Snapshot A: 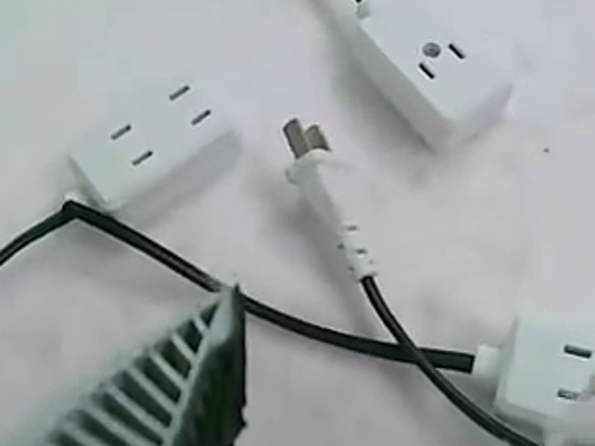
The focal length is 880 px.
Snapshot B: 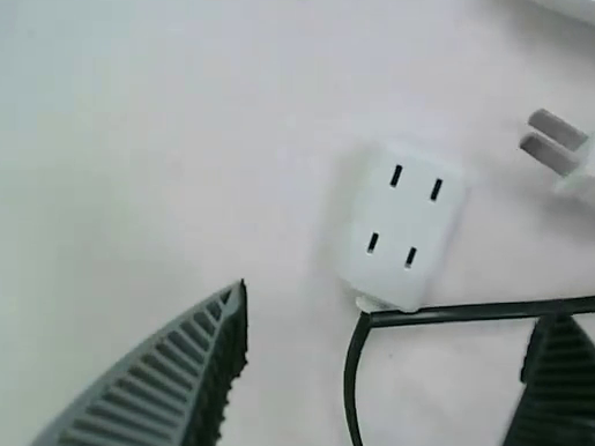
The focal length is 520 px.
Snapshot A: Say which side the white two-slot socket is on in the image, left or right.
left

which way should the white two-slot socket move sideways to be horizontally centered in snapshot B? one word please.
left

